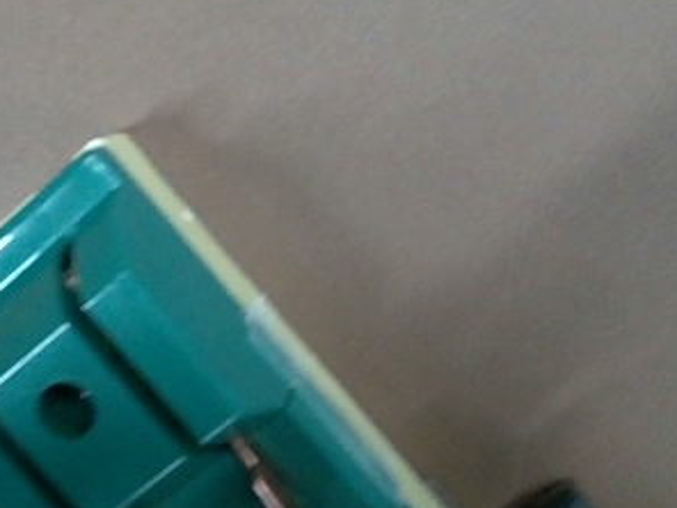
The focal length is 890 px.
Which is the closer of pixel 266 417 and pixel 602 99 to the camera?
pixel 266 417

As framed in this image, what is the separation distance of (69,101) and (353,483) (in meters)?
0.085

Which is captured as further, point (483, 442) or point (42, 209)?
point (483, 442)

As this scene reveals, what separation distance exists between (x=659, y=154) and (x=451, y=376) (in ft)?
0.177

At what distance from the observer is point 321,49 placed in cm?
15.8

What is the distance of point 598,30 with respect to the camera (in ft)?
0.514

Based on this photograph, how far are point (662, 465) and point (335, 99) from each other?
0.091 meters

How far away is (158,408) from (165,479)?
0.011 meters

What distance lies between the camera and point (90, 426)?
0.411 ft

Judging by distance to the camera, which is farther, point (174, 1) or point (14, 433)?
point (174, 1)

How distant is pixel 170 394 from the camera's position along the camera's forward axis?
123 mm

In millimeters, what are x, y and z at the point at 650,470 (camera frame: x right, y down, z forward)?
(58, 40, 172)

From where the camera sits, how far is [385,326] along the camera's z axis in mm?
167

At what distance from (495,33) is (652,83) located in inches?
1.12

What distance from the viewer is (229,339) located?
136 mm

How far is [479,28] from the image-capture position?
0.515 feet

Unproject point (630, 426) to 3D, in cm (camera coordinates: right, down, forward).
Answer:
(5.4, 3.2, 17.0)

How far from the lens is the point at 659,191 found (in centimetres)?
16.2

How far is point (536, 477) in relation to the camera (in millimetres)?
172

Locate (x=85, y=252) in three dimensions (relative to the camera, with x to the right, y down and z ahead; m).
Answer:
(-0.038, 0.000, 0.131)

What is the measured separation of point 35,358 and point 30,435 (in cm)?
1.2
